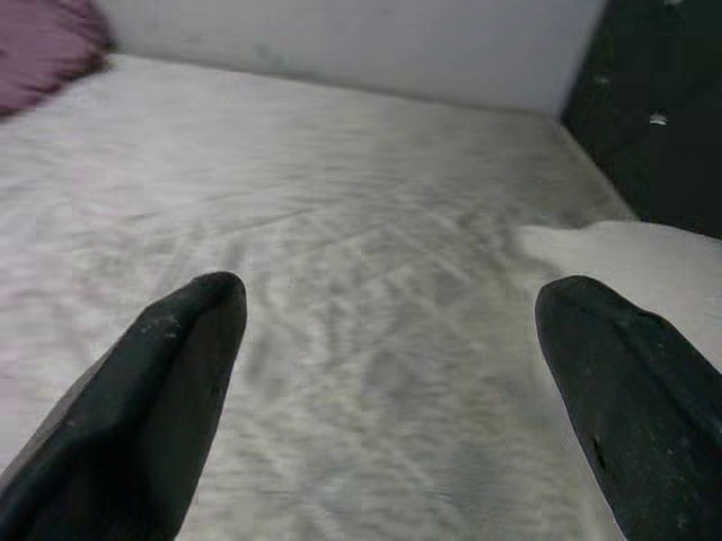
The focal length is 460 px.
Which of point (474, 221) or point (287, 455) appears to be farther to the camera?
point (474, 221)

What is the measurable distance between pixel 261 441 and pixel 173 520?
40.2cm

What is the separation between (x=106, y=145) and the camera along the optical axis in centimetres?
84.9

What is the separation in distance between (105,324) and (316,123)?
66.2 cm

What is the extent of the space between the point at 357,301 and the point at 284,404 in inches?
7.08

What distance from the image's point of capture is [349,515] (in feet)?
1.323

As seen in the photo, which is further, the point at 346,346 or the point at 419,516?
the point at 346,346

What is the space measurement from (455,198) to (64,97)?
84.5cm

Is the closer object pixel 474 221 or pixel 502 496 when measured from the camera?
pixel 502 496

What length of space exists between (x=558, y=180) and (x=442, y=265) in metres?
0.439

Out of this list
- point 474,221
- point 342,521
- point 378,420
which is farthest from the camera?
point 474,221

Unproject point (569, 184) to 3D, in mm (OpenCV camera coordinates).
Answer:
(429, -180, 963)

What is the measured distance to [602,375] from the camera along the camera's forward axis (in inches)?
3.00

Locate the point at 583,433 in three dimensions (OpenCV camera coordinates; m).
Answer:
(0.040, 0.030, 0.083)

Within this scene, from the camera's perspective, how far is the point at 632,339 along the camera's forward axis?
0.070 metres

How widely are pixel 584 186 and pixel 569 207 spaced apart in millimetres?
114

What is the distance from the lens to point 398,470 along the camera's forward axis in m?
0.442

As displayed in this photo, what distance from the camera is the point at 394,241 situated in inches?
28.61

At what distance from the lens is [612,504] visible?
0.074 m

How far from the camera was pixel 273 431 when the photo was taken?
0.454m

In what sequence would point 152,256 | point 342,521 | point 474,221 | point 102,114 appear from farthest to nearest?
point 102,114, point 474,221, point 152,256, point 342,521

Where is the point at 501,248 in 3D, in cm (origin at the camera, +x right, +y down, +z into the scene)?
(22.5, -3.5, 75.4)

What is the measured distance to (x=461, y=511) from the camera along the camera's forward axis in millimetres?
422
